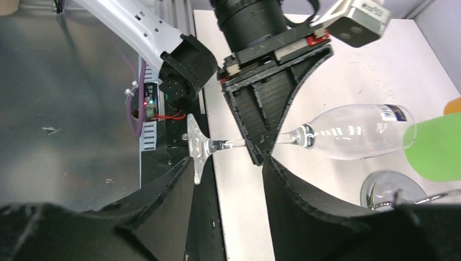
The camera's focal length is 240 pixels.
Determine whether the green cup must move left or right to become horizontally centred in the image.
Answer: left
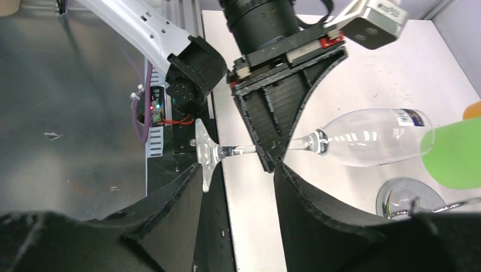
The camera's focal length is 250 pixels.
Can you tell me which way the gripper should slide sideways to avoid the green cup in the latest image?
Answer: left
